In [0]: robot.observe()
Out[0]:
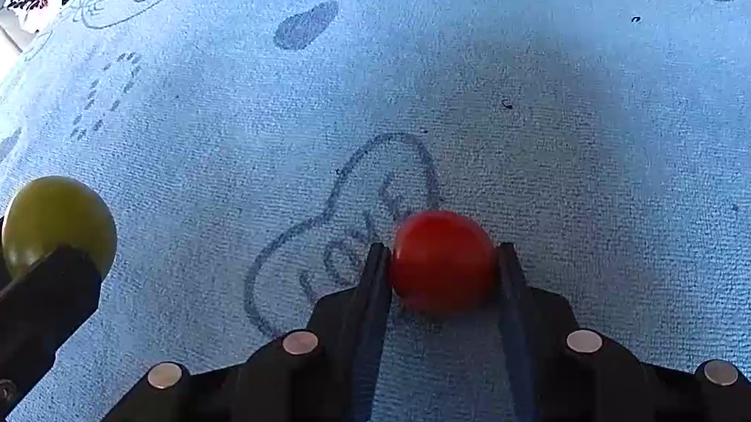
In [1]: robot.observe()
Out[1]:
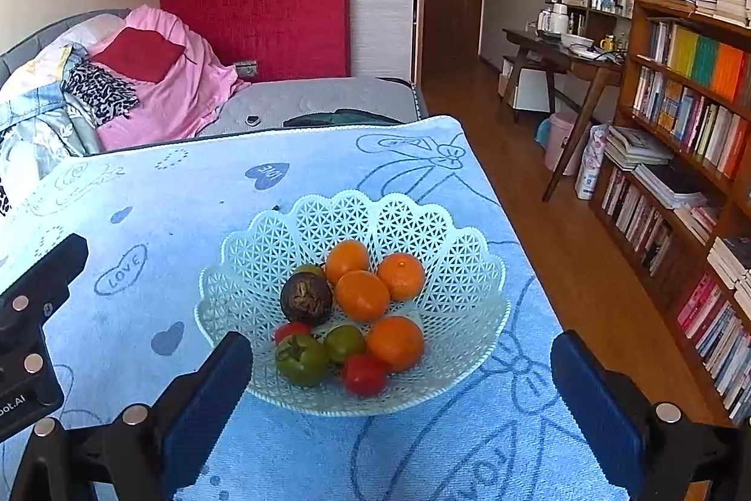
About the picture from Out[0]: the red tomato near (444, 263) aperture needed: 2.7 cm
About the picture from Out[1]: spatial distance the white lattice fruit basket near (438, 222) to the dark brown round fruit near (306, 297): 12.9 cm
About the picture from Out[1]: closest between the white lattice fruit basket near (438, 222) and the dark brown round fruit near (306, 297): the dark brown round fruit
